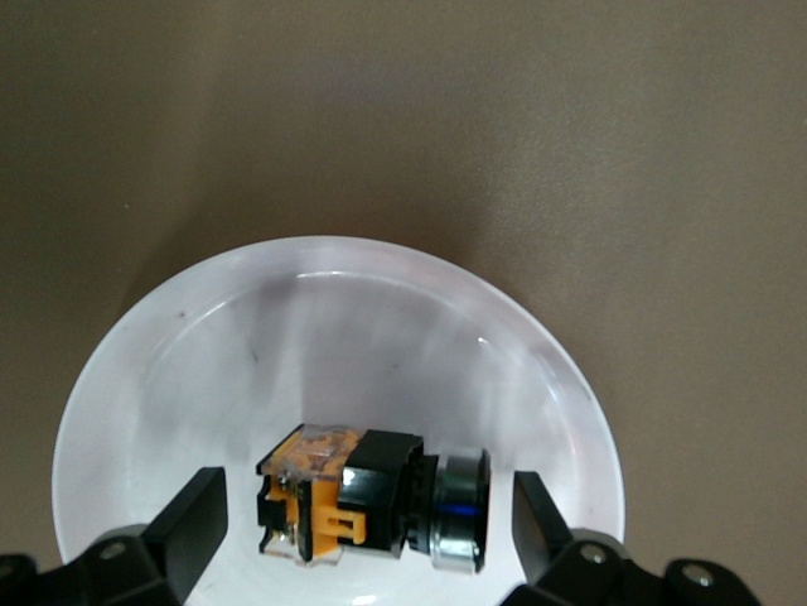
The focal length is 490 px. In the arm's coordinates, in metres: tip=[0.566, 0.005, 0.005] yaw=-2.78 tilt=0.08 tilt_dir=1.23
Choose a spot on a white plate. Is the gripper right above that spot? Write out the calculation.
White plate: at (281, 333)
Going straight down, the gripper lands at: (374, 482)
Gap right in the image ≈ -0.031 m
Gap up in the image ≈ 0.050 m
Image right, in the arm's axes = (cos(yaw), sin(yaw)) = (cos(-2.78), sin(-2.78)) = (-0.935, -0.354)
Image up, in the arm's axes = (-sin(yaw), cos(yaw)) = (0.354, -0.935)
Move = gap right * image right + gap up * image up = -0.031 * (-0.935, -0.354) + 0.050 * (0.354, -0.935) = (0.047, -0.036) m
Target = tip + move = (0.566, 0.005) + (0.047, -0.036) = (0.613, -0.031) m
Length of the move = sqrt(0.047^2 + (-0.036)^2) = 0.059 m
Lined up (within 0.02 m)? 0.059 >= 0.02, so no
